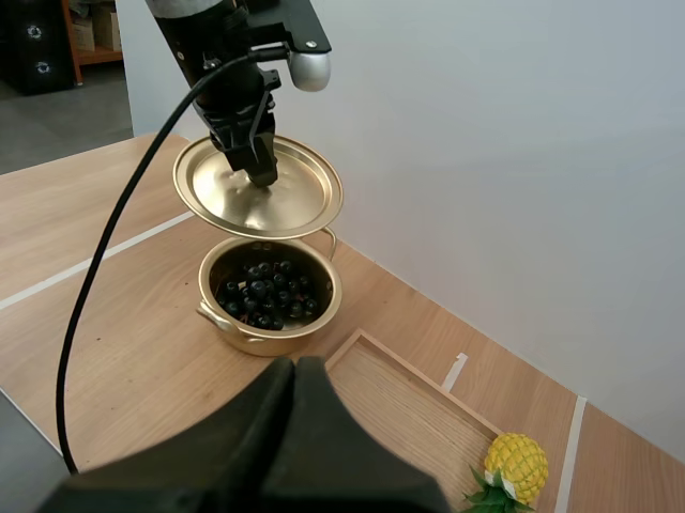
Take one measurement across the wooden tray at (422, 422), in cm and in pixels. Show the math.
Physical size ~ 20.0 cm
Opposite edges: (329, 358), (476, 469)
Size in the image = sqrt((476 - 329)**2 + (469 - 358)**2) = 184 px
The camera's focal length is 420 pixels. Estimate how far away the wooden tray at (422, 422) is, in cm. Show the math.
Depth = focal length * physical size / size in the image = 420 * 20.0 / 184 = 45.7 cm
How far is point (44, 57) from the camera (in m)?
1.891
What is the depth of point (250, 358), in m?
0.484
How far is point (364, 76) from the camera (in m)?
0.523
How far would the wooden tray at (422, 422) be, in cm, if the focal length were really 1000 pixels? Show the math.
Depth = focal length * physical size / size in the image = 1000 * 20.0 / 184 = 108.7 cm
